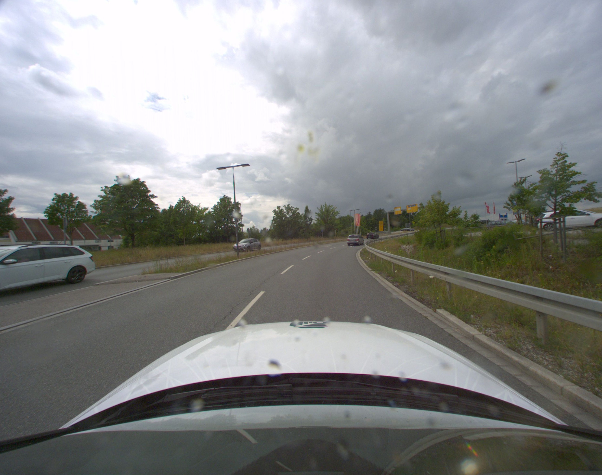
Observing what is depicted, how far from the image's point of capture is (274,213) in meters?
54.4

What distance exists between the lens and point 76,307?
4.95m

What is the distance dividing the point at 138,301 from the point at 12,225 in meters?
39.1

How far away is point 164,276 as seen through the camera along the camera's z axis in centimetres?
850

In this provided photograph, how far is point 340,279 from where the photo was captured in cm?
804

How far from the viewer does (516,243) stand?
12.1 meters

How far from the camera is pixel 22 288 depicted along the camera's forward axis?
6.91m

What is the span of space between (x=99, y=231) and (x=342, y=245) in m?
34.8

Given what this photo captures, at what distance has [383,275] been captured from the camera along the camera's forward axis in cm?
846

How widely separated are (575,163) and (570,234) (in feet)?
12.1

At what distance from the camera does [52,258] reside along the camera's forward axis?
783 cm

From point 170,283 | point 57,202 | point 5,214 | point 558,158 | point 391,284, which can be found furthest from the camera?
point 5,214

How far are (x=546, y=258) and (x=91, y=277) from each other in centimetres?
1949

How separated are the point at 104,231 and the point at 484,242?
42670mm

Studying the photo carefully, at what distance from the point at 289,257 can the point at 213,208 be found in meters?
32.4

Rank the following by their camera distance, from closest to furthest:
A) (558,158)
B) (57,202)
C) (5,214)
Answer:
(558,158), (57,202), (5,214)

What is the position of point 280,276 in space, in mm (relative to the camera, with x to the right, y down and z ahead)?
(-923, 1523, 8532)

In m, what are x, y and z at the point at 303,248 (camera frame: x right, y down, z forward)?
(-0.17, 1.47, 26.98)

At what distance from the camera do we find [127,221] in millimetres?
31816

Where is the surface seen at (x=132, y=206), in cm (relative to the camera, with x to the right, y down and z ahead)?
(-2511, -433, 3281)

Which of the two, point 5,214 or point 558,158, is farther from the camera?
point 5,214

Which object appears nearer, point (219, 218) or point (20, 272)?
point (20, 272)

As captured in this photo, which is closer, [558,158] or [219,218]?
[558,158]
